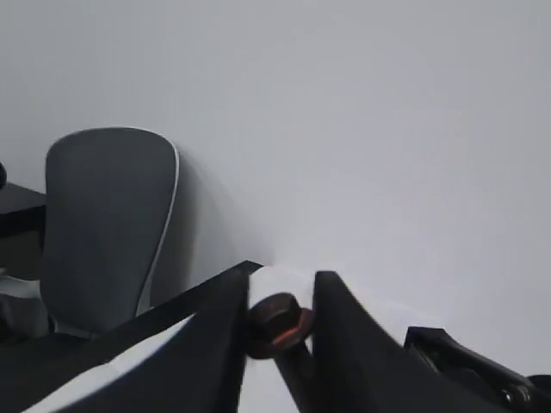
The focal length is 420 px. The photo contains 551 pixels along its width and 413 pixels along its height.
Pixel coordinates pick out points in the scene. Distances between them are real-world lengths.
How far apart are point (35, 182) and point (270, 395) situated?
46.11 inches

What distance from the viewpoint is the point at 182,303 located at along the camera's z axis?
726mm

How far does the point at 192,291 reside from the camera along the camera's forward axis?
76.7 cm

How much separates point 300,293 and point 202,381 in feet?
2.313

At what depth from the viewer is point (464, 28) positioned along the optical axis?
1.895 feet

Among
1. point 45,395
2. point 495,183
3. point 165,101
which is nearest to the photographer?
point 45,395

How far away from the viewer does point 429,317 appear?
0.689 meters

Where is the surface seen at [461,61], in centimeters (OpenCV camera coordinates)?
(25.5, -17.4, 58.9)

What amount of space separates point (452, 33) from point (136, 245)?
729mm

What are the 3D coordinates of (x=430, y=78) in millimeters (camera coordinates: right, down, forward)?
(223, -158, 617)

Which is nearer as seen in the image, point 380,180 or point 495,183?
point 495,183

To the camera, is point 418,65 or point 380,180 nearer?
point 418,65

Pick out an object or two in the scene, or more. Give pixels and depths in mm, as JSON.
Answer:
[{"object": "copper bolt", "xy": [277, 323], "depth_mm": 106}]

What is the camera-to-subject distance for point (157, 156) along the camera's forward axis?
3.037 ft

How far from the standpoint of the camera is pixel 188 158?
0.948 m

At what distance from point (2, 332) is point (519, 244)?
63.50 inches

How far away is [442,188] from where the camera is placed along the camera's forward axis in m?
0.641

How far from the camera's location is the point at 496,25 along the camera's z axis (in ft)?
1.825
